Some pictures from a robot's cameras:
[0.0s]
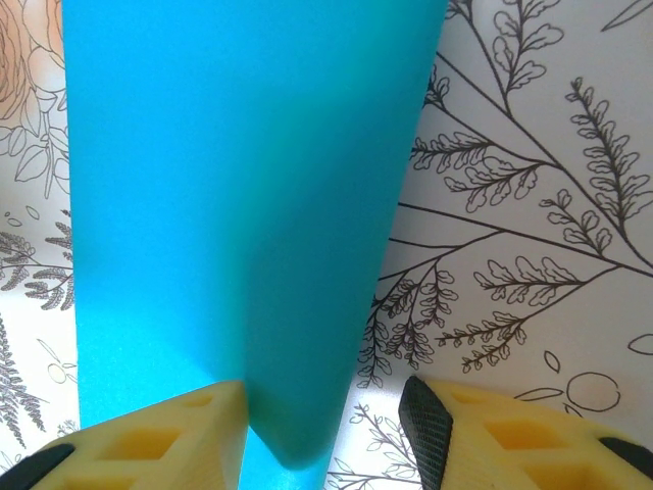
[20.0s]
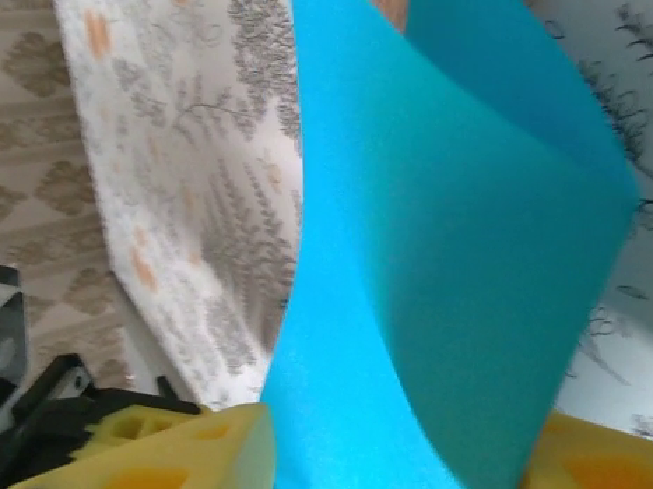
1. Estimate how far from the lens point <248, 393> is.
approx. 0.331 m
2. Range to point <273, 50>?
approx. 0.190 m
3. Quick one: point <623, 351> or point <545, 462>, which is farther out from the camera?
point <623, 351>
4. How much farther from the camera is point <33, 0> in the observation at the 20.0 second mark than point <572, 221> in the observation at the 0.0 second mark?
0.503 m
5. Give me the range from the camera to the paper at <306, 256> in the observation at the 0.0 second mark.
approx. 0.088 m
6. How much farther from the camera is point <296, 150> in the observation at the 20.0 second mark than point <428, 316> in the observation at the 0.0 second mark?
0.109 m
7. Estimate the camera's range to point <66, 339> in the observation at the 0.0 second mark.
approx. 0.131 m
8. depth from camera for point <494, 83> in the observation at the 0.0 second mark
approx. 0.069 m
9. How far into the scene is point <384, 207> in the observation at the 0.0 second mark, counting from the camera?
approx. 0.080 m
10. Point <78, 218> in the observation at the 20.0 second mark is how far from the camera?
approx. 0.680 m
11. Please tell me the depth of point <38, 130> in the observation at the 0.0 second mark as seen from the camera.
approx. 0.110 m
